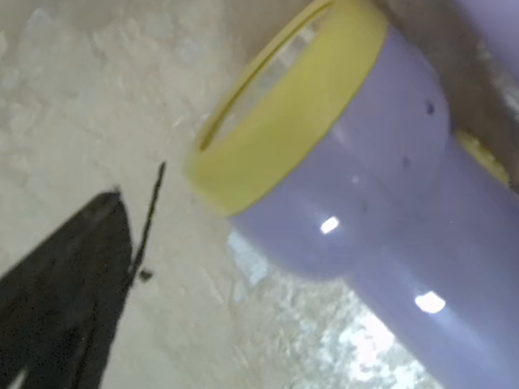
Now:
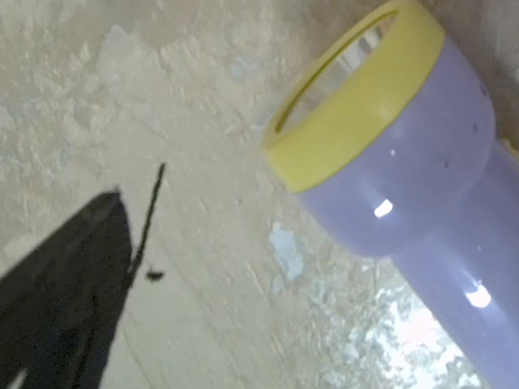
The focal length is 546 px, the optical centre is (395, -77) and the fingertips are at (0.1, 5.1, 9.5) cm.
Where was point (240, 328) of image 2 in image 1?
[198, 343]
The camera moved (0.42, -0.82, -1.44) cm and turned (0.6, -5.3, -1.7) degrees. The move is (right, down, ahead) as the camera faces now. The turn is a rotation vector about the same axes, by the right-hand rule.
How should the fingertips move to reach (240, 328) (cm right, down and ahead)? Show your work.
Match in image 1: (198, 343)
Lens distortion: small
Corrected for the turn = (198, 343) rotated by (-0.6, 5.3, 1.7) degrees = (240, 334)
Parallax in y = 334 - 328 = 6 px, too small to triangulate
Estimated depth ~ 16.2 cm
Right of the camera ~ -4.6 cm
Down from the camera ~ 11.2 cm
From the fingertips = (right, down, depth) - fingertips = (-4.6, 11.2, 16.2) - (0.1, 5.1, 9.5) = (-4.7, 6.1, 6.7) cm
Between the fingers? no
